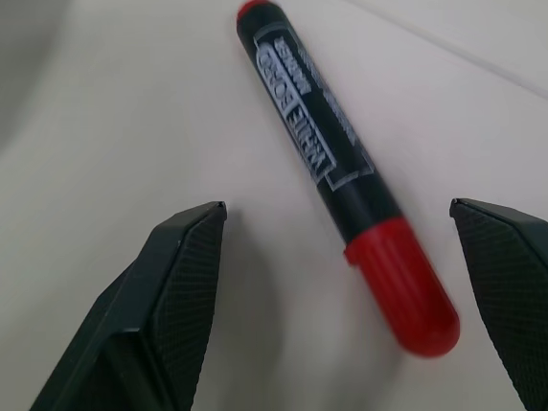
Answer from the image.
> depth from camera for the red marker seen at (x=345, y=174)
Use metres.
0.110
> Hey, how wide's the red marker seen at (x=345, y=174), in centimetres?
1.8
